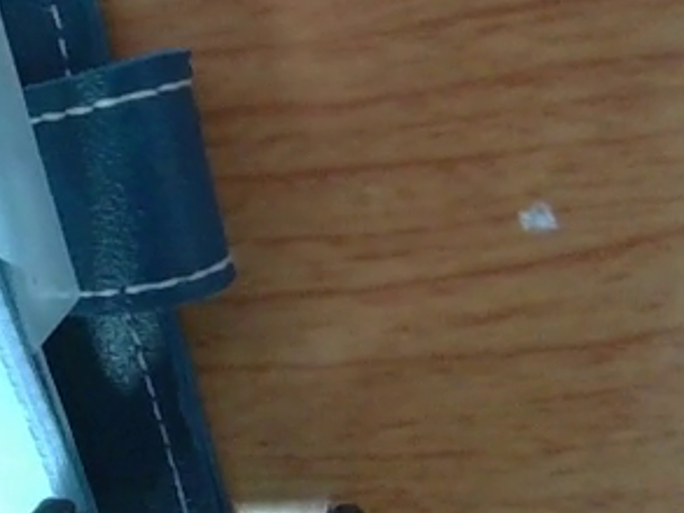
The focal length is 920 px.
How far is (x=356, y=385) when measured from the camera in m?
0.095

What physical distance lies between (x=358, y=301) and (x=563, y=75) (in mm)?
28

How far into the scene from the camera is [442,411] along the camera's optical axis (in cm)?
9.4

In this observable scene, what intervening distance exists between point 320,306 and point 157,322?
16 mm

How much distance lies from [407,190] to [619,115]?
0.019 meters

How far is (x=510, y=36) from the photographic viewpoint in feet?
0.270

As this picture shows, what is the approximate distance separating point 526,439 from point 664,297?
0.062ft

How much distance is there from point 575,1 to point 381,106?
0.019 meters

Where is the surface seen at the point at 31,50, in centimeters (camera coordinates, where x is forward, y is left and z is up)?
(8.4, 3.0, 2.0)

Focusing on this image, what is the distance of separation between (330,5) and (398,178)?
1.7 centimetres

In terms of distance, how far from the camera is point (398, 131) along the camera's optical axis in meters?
0.086

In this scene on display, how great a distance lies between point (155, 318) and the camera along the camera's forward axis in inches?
3.57

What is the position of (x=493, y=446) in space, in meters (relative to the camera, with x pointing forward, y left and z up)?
(0.094, -0.015, -0.019)

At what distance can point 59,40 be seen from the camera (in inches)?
3.33

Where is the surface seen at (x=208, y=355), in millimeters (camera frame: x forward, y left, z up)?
(96, 14, -10)

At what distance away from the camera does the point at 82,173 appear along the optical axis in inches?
3.27

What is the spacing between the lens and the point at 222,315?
0.311 feet

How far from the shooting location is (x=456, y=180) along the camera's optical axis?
0.087 m
